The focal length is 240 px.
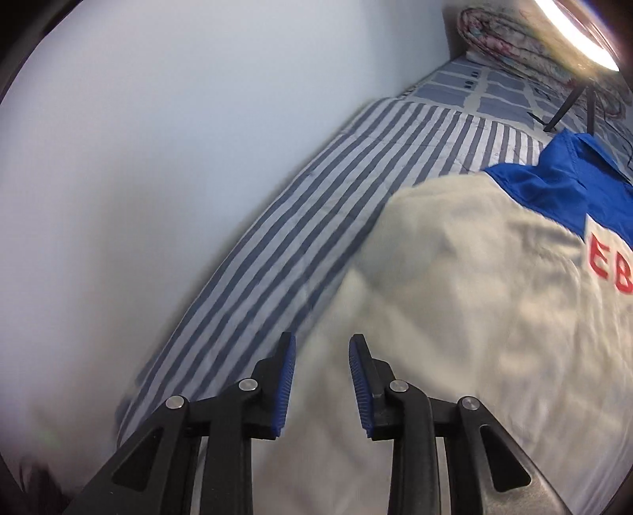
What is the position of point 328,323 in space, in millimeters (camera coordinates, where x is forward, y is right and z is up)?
(183, 10, -36)

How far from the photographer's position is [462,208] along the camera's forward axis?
0.195 meters

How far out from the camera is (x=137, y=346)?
0.822ft

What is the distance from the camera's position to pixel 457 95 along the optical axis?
31.9 centimetres

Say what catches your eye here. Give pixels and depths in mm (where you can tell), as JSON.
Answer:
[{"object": "cream jacket", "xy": [474, 302], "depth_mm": 157}, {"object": "striped quilt", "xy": [301, 206], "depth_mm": 250}, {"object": "white wall", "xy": [158, 158], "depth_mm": 190}, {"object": "rolled floral blanket", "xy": [514, 35]}]

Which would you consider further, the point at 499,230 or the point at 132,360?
the point at 132,360

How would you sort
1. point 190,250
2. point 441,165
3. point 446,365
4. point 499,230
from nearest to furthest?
point 446,365 → point 499,230 → point 441,165 → point 190,250

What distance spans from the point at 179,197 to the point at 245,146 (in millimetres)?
103

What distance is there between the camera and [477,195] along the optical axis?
7.73 inches

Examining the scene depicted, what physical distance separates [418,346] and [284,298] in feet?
0.375

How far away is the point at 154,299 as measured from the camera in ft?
0.835

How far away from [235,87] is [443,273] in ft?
0.950

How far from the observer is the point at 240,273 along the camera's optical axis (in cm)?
23.2

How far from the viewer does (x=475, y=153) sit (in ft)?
0.732

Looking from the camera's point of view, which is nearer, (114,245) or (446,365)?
(446,365)

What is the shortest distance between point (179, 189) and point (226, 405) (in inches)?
9.61

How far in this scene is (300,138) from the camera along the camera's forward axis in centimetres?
32.0

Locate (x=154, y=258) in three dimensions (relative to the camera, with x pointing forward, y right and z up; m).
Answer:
(0.236, -0.184, 0.019)
